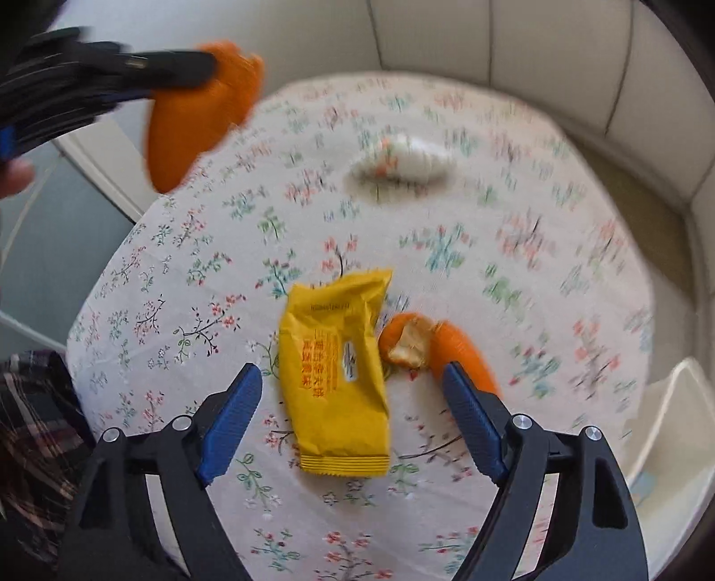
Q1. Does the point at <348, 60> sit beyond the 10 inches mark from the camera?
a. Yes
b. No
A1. a.

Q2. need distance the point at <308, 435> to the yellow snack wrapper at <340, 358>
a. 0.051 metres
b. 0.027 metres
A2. a.

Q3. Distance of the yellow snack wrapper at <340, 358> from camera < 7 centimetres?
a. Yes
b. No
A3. b.

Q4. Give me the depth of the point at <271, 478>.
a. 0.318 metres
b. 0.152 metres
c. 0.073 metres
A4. b.

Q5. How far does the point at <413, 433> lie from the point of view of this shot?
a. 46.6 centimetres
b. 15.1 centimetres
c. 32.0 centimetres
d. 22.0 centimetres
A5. b.

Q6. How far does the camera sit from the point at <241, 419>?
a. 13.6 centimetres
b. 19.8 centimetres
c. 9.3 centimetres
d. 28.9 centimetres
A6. c.

